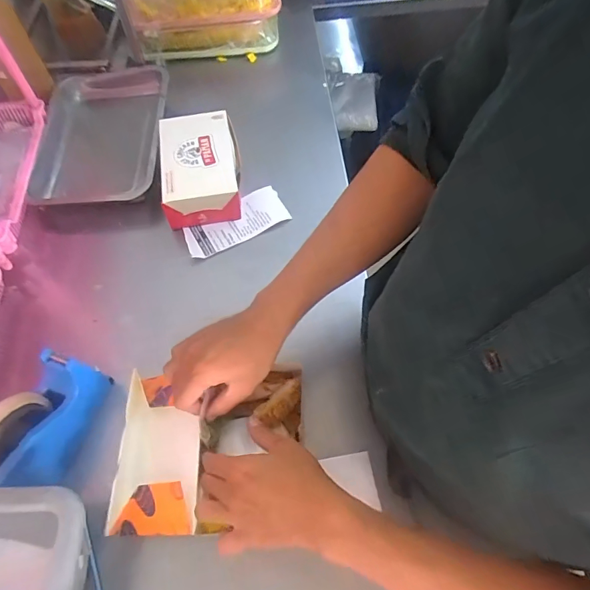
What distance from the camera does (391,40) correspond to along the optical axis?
4.177ft

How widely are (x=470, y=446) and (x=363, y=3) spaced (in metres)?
0.995

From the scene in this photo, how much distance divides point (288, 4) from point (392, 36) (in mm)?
391

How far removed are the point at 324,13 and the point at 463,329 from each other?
0.944m

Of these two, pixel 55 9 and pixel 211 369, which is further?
pixel 55 9

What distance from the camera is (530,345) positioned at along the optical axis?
0.700ft

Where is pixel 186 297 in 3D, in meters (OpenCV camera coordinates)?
(-0.160, 0.004, 0.621)

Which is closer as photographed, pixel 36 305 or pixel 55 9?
pixel 36 305

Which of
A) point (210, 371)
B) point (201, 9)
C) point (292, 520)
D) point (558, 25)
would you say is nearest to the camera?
point (558, 25)

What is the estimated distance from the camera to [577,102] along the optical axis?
0.182 meters

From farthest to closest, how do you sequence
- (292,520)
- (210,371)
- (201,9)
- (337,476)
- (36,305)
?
(201,9) → (36,305) → (337,476) → (210,371) → (292,520)

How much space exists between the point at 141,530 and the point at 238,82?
2.716 ft

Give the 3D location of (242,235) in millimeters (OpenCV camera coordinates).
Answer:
(-82, -89, 655)

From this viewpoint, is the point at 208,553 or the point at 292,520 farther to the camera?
the point at 208,553

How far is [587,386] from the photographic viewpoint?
189 mm

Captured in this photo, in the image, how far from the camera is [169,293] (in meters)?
0.616

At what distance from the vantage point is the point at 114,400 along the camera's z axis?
1.763 feet

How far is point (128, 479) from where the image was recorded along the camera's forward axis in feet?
1.419

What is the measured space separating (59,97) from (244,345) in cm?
68.6

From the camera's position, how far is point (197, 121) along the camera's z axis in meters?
0.684

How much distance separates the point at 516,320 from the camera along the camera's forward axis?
221mm

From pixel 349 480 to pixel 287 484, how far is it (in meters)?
0.118

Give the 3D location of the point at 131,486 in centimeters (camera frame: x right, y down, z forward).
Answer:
(-16.9, 19.7, 43.0)
